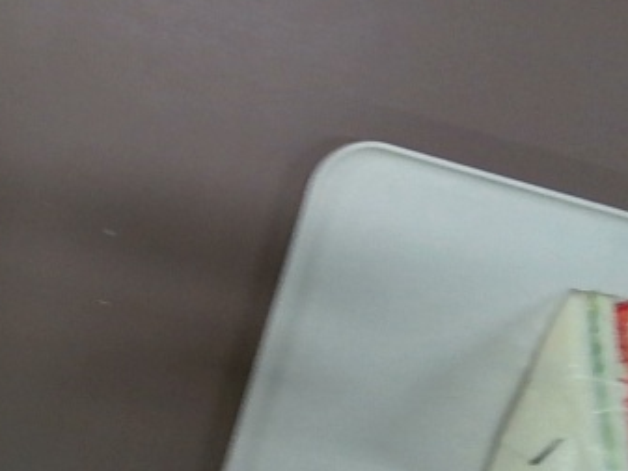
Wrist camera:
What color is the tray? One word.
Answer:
White
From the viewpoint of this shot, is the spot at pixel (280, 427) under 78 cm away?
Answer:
Yes
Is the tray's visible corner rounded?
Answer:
Yes, the tray's visible corner is rounded.
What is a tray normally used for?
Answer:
Holding or carrying things
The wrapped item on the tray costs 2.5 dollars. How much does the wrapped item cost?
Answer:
It costs 2.5 dollars.
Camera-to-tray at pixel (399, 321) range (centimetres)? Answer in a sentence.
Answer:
Measured from the camera, the tray at pixel (399, 321) is 43.6 cm away.
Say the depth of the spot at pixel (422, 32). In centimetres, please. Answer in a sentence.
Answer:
From the lens, the spot at pixel (422, 32) is about 40.6 cm away.
